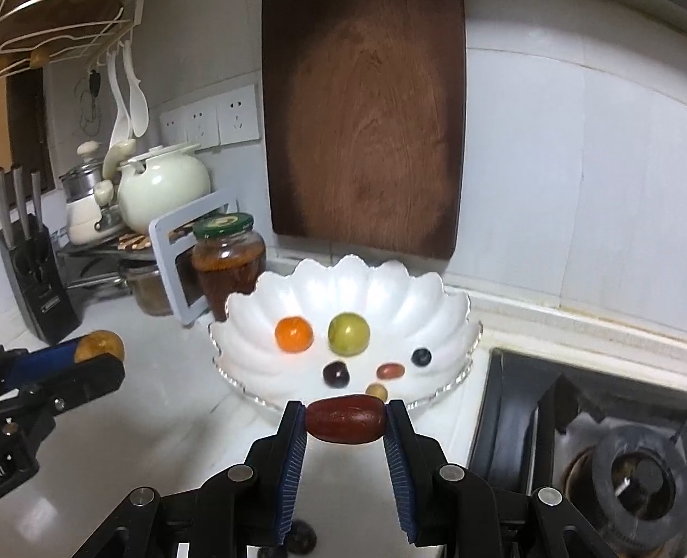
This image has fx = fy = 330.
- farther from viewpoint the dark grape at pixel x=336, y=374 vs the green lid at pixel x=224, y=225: green lid
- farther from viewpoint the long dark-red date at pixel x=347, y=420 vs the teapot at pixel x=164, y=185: teapot
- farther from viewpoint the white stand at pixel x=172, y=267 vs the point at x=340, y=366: white stand at pixel x=172, y=267
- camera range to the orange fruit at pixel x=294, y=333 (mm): 376
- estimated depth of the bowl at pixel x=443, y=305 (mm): 393
